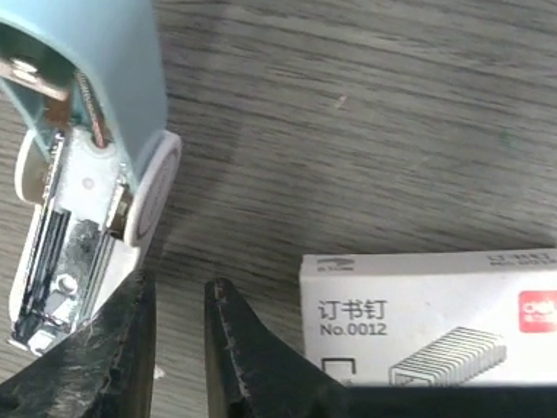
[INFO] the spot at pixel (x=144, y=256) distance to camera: 14 centimetres.
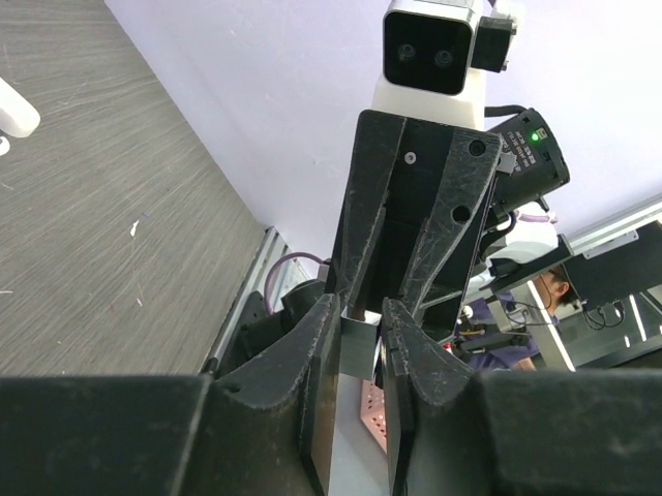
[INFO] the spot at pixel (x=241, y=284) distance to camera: 65 centimetres.
